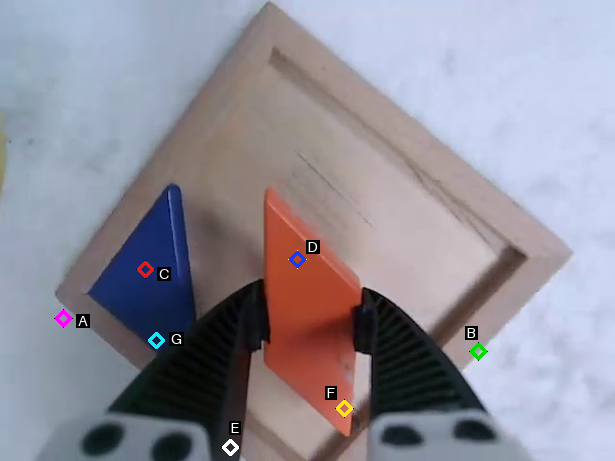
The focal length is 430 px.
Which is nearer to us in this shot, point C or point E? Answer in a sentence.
Of point C and point E, the lower depth value goes to point E.
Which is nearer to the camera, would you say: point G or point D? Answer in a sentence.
In this photo, of point G and point D, the one closer to the camera is point D.
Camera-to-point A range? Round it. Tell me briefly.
Point A appears at a camera distance of 15 centimetres.
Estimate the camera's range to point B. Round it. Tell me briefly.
Measured from the camera, point B is 14 centimetres away.
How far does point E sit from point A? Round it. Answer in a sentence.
The segment joining point A and point E has a length of 9 centimetres.
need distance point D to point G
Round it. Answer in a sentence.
Taking depth into account, point D and point G are 7 centimetres apart.
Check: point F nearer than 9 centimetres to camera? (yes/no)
No.
